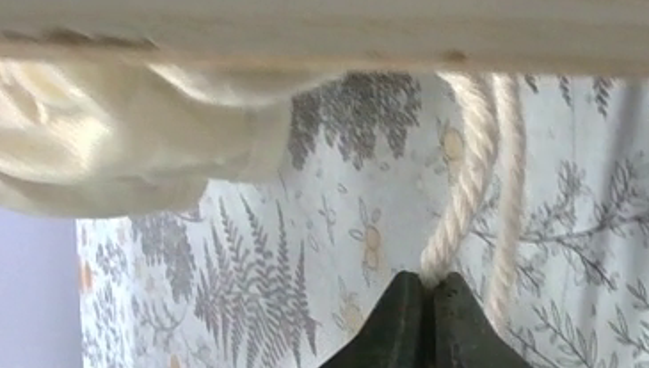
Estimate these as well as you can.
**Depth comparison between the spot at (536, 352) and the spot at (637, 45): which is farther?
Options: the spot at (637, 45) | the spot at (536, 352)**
the spot at (536, 352)

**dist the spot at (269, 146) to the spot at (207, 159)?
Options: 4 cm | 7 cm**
4 cm

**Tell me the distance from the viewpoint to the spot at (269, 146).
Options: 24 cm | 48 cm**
24 cm

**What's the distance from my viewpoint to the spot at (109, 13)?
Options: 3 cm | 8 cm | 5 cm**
8 cm

